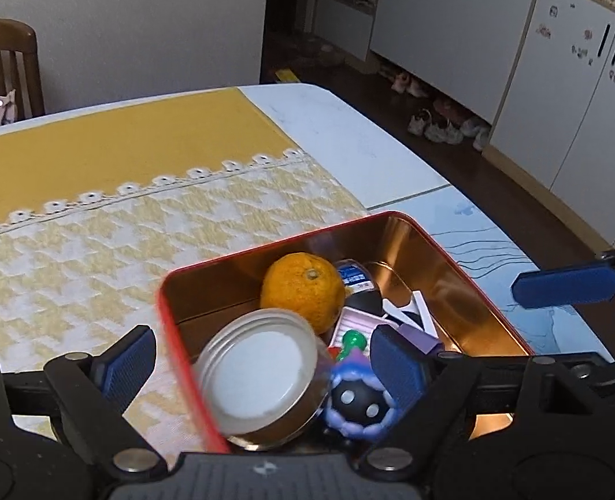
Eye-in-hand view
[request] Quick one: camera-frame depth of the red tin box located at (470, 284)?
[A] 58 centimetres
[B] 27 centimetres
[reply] B
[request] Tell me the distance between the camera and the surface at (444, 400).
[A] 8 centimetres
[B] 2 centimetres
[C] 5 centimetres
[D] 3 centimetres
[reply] A
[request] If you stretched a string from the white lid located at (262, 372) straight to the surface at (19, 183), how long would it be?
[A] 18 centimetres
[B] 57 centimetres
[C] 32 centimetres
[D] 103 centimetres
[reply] C
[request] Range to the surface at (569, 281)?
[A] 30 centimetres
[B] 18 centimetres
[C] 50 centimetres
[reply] B
